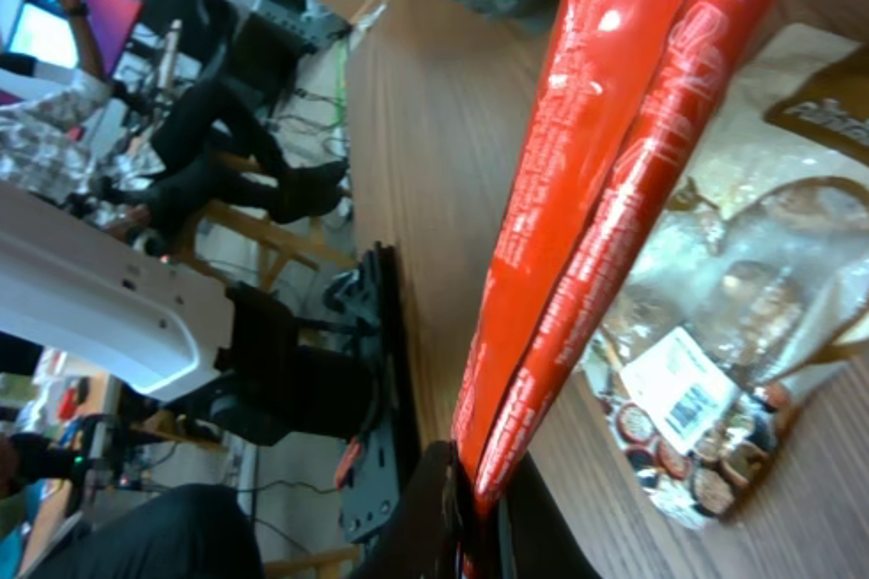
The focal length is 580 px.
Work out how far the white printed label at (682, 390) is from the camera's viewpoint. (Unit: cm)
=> 25.8 cm
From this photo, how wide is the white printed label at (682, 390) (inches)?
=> 1.7 in
